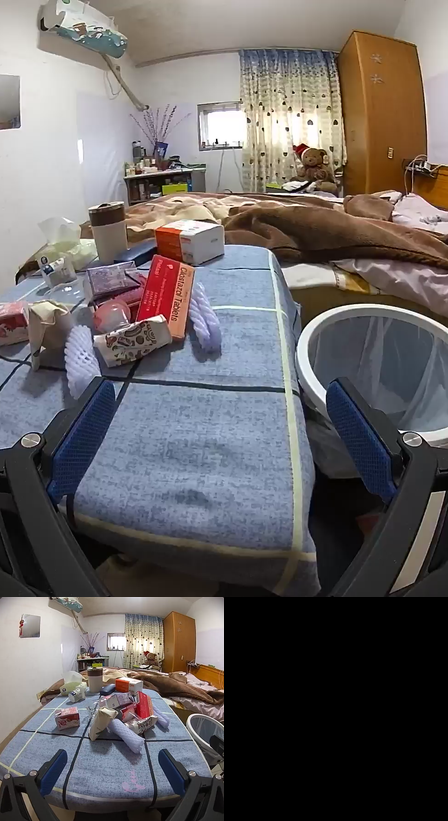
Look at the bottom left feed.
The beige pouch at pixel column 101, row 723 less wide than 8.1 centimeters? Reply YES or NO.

YES

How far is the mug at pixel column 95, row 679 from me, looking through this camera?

around 54 centimeters

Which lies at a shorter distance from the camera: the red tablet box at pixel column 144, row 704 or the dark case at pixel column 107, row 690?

the red tablet box

